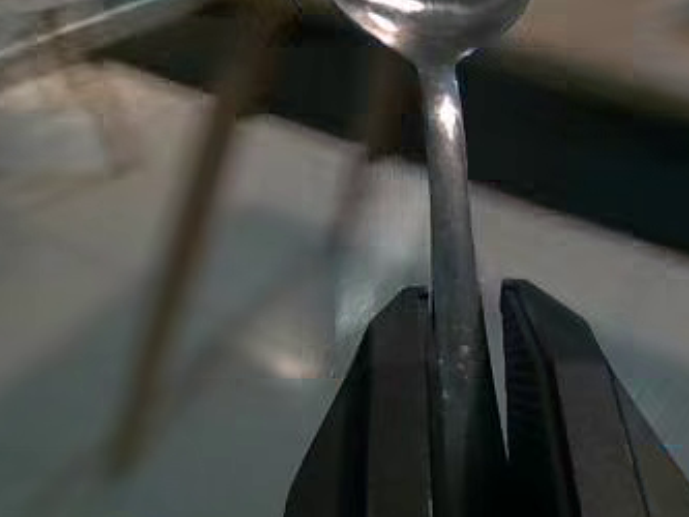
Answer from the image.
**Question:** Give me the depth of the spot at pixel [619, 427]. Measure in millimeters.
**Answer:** 77 millimeters.

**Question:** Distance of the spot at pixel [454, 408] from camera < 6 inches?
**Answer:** Yes.

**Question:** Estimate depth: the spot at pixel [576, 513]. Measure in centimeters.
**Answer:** 6.9 centimeters.

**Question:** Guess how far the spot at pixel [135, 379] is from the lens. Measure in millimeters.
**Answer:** 979 millimeters.

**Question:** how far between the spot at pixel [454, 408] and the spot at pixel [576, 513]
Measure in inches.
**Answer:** 0.8 inches.

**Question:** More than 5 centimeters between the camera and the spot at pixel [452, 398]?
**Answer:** Yes.

